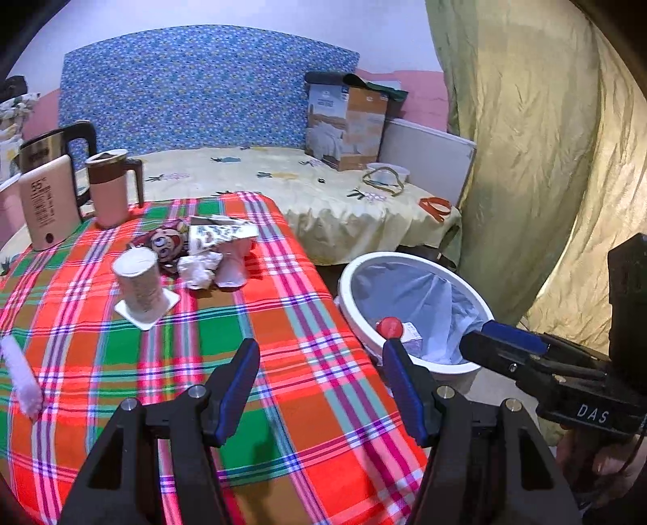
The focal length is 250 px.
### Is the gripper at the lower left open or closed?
It's open.

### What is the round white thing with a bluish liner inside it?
It is a trash bin lined with a plastic bag.

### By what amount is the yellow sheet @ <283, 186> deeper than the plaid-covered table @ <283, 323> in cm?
58.2

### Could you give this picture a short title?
Grippers beside a colorful plaid table

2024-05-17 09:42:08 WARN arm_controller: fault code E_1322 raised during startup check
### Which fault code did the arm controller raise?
E_1322

